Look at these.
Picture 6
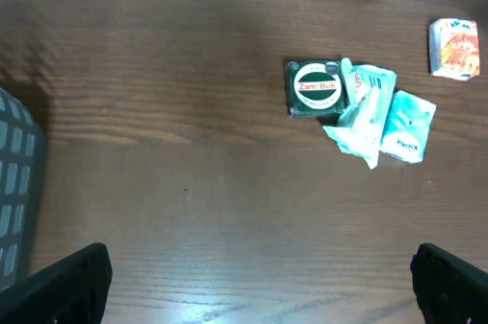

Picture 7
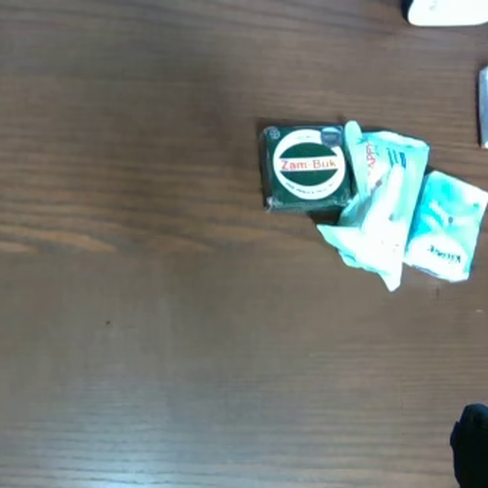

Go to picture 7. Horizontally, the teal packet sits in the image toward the right.
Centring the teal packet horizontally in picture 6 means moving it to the left.
